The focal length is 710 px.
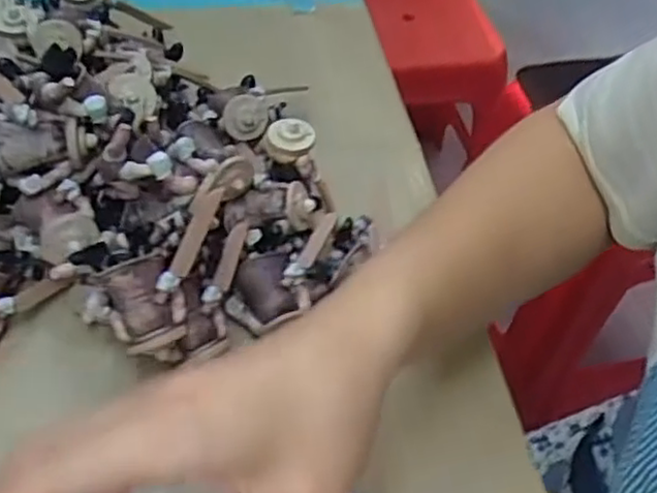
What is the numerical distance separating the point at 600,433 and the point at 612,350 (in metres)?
0.670

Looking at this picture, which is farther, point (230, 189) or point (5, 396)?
point (230, 189)

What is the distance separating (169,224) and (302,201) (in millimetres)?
80

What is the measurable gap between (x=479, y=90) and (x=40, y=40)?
967mm

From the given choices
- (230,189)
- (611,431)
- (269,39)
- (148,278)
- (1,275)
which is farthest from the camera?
(269,39)

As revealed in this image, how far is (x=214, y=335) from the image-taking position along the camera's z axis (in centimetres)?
35.1

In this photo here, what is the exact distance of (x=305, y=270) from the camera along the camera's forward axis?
14.63 inches

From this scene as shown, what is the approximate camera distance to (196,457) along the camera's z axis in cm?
22.3

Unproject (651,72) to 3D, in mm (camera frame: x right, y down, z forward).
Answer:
(142, -76, 313)

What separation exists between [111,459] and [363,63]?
52.0cm

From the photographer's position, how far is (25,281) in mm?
380

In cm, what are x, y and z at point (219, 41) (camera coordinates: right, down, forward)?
(-9.3, -17.4, 59.6)

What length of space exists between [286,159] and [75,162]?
4.42 inches

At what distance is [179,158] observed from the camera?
38.3cm

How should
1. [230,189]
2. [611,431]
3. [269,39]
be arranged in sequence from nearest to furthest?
[230,189] → [611,431] → [269,39]

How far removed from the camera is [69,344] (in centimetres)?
35.7

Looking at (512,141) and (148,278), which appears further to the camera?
(512,141)

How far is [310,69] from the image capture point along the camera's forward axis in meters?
0.655

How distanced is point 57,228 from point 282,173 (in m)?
0.130

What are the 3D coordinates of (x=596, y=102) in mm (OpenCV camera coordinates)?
(131, -70, 347)

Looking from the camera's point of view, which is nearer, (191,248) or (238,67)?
(191,248)

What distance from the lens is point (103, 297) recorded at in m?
0.322

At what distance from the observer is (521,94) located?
1001 mm
